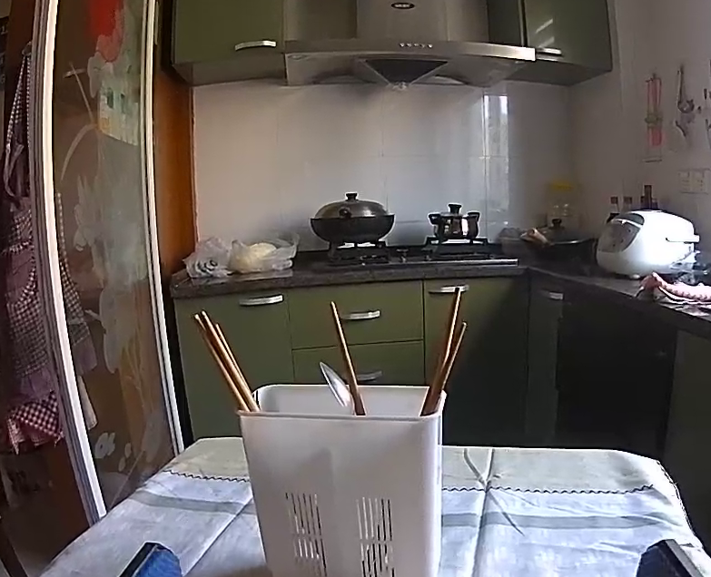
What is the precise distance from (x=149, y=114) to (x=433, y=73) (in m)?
1.16

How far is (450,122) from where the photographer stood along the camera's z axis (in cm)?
242.9

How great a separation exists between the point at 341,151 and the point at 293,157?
20.7cm

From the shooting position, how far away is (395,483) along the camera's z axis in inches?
14.08

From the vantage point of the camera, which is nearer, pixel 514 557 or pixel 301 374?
pixel 514 557

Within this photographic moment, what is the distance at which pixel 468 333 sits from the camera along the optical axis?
1985 mm

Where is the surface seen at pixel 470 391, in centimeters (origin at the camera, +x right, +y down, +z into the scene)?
(42.8, 37.8, 202.3)

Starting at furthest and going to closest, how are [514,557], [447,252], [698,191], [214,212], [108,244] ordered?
[214,212] → [447,252] → [698,191] → [108,244] → [514,557]

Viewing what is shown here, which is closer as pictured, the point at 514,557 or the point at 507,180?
the point at 514,557

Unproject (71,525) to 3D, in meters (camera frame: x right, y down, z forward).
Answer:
(-0.875, 0.665, 1.418)

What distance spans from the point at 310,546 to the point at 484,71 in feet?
7.12

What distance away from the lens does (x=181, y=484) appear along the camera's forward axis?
0.60m

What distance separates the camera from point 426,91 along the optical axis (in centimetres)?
240.4

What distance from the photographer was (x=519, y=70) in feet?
7.26

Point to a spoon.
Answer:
(336, 382)

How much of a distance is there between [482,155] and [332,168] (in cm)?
67.0

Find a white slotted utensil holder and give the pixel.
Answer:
[348,493]

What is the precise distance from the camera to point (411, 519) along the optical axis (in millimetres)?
361

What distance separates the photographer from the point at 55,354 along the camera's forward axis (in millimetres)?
973
